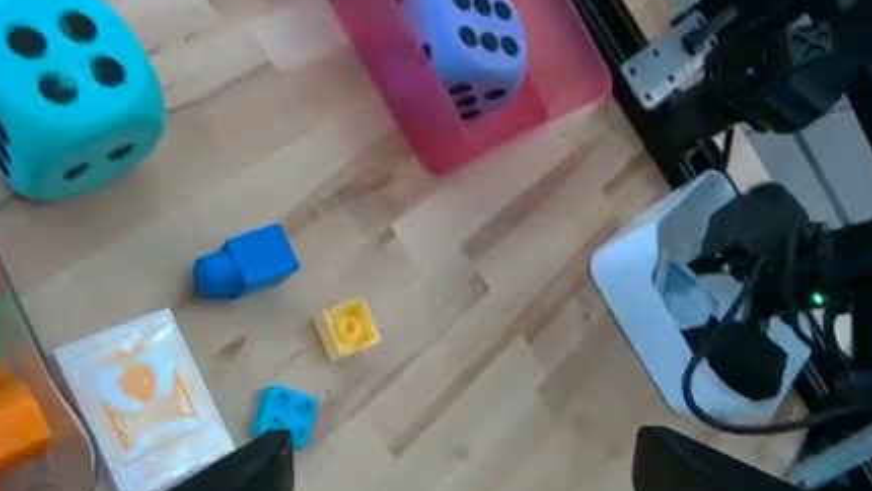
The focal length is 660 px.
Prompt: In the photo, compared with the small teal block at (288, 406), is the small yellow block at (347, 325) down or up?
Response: up

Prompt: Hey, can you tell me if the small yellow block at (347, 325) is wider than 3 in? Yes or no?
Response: no

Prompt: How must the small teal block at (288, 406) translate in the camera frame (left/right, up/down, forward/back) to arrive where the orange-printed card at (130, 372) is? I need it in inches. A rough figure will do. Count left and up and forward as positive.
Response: [+3, +1, -2]

